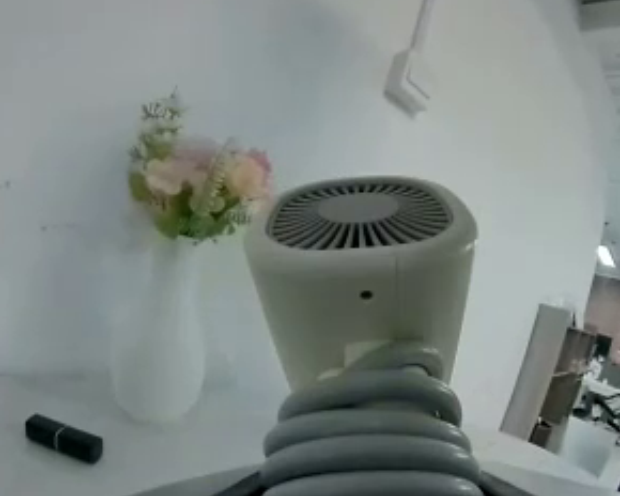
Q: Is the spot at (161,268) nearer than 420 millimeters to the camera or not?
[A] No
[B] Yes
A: [B] Yes
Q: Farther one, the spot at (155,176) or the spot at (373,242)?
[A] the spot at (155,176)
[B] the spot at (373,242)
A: [A] the spot at (155,176)
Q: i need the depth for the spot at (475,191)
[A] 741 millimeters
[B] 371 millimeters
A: [A] 741 millimeters
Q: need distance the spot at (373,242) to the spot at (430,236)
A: 18 millimeters
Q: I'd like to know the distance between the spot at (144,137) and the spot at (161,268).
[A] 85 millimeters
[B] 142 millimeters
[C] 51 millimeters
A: [B] 142 millimeters
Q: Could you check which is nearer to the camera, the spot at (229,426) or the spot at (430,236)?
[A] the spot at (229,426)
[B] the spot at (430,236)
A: [B] the spot at (430,236)
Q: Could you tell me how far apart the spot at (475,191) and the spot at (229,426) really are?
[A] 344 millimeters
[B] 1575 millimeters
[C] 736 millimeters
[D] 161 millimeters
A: [C] 736 millimeters
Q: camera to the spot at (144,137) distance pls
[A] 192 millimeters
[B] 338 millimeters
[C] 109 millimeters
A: [B] 338 millimeters
